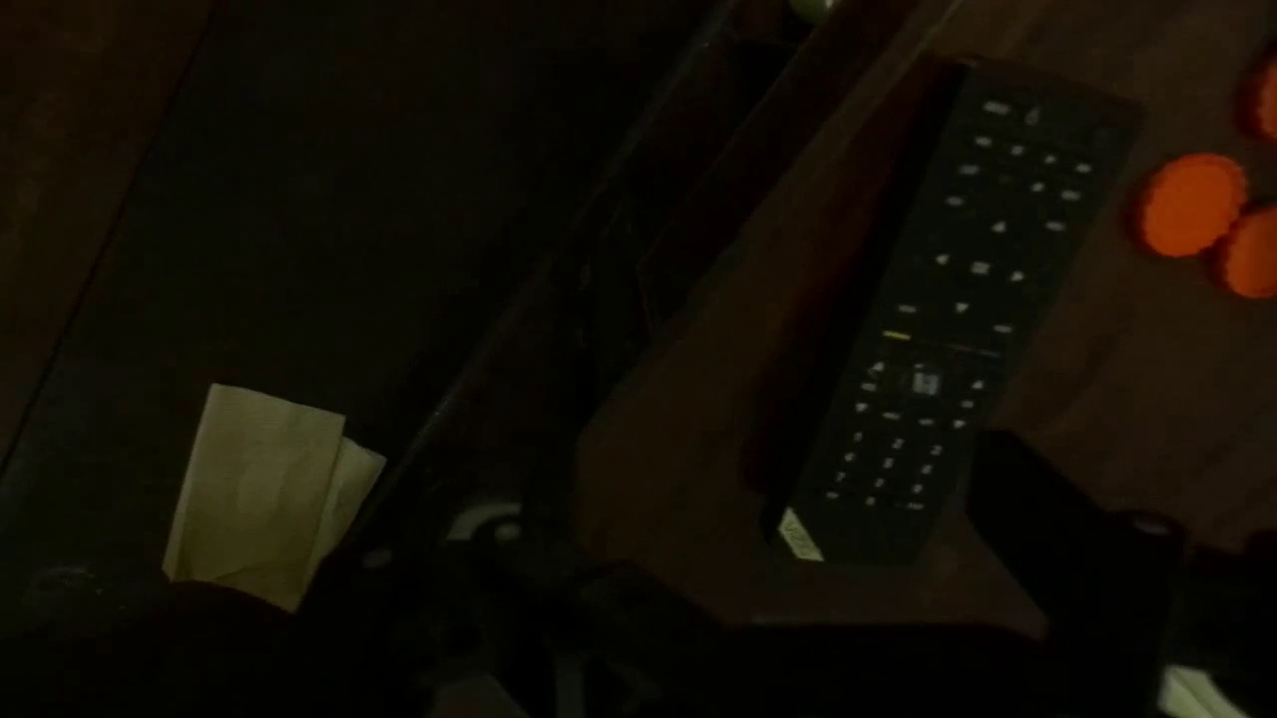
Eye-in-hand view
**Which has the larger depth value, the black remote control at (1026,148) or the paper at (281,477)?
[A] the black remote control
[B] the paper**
B

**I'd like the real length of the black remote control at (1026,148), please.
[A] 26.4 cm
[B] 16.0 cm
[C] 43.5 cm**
B

